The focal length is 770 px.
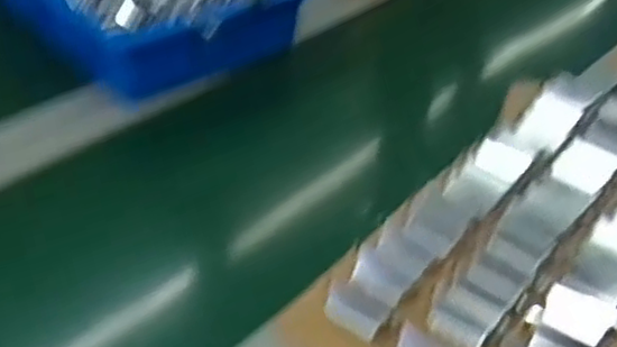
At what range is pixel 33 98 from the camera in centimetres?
108.8

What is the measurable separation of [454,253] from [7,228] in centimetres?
49.3

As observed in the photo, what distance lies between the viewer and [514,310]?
62.4cm

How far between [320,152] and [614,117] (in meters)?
0.63

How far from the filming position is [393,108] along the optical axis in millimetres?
1437

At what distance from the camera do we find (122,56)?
0.84 metres

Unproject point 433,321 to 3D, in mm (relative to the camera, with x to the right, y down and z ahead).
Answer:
(101, 119, 625)

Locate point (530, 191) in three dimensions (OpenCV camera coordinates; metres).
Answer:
(0.214, 0.017, 0.747)

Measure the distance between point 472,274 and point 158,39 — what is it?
1.381 feet

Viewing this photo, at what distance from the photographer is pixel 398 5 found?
4.391 feet

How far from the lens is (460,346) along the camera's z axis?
0.61m

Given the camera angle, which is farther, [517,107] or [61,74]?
[61,74]

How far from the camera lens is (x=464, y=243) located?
69.0 cm

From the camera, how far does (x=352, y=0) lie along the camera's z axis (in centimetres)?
125.6

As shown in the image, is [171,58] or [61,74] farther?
[61,74]

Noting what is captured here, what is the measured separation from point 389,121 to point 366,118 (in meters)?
0.05

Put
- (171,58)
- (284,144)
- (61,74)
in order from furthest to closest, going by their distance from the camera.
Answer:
1. (284,144)
2. (61,74)
3. (171,58)

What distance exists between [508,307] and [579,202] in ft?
0.58

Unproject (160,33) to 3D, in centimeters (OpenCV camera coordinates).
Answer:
(-16.2, -15.4, 83.7)

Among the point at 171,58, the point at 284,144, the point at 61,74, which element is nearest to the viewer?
the point at 171,58

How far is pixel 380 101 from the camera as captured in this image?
142.1cm

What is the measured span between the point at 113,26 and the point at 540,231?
0.49 meters
